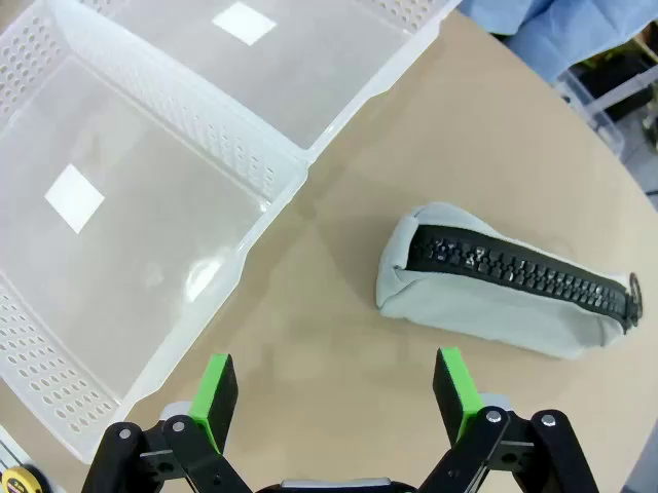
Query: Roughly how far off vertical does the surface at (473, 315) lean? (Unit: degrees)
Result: 87
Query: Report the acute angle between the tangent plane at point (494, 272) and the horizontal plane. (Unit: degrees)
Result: 19
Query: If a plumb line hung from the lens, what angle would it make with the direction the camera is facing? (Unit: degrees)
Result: 12
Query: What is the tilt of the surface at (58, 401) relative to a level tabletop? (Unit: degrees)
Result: 85
